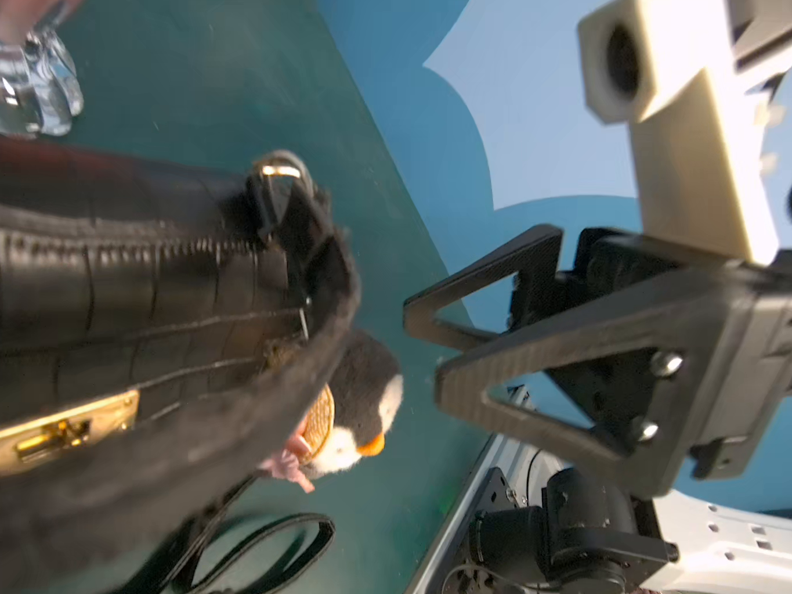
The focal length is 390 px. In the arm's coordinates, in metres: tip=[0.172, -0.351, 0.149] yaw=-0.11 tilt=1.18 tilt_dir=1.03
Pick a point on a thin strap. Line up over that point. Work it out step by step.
Thin strap: at (324, 537)
Spot straight below the gripper: (155, 580)
Gap right in the picture ≈ 0.098 m
Gap up in the picture ≈ 0.023 m
Picture right, in the arm's axes = (cos(yaw), sin(yaw)) = (cos(-0.11), sin(-0.11)) = (0.994, -0.110)
Picture up, in the arm's axes = (-sin(yaw), cos(yaw)) = (0.110, 0.994)
Move = gap right × picture right + gap up × picture up = 0.098 × (0.994, -0.110) + 0.023 × (0.110, 0.994) = (0.100, 0.012) m
Goal = tip + move = (0.172, -0.351) + (0.100, 0.012) = (0.272, -0.339) m
Distance to move = √(0.100² + 0.012²) = 0.101 m
Already lined up (within 0.02 m)? 0.101 ≥ 0.02, so no
